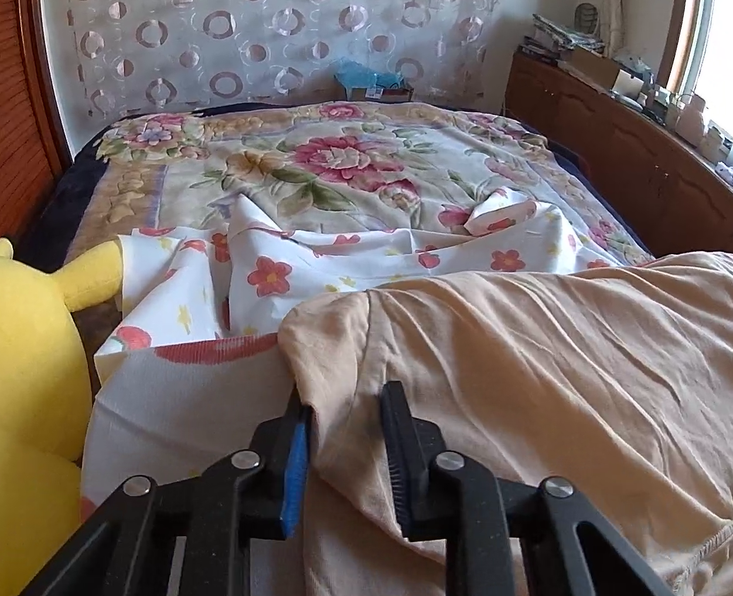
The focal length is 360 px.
the camera and the point at x=313, y=65 more than 2 metres apart?
A) Yes
B) No
Answer:
B
Please tell me whether the point at x=457, y=387 or the point at x=396, y=7 is farther from the camera.
A) the point at x=396, y=7
B) the point at x=457, y=387
Answer:
A
Compared with the point at x=481, y=484, is the point at x=354, y=359 farther from the camera?
A) Yes
B) No
Answer:
A
Give me the direct distance from the point at x=354, y=359 to the point at x=313, y=65.
A) 1.692 metres
B) 0.934 metres
C) 0.516 metres
D) 0.285 metres
Answer:
A
The point at x=481, y=484 and the point at x=457, y=387: distance?
A) 0.057 metres
B) 0.117 metres
C) 0.241 metres
D) 0.028 metres
Answer:
A
the point at x=280, y=342 or the point at x=216, y=59 nearer to camera
A) the point at x=216, y=59
B) the point at x=280, y=342
Answer:
B
Give the 3D distance separating the point at x=280, y=342 and the point at x=396, y=7.
A) 1.779 metres
B) 3.816 metres
Answer:
A
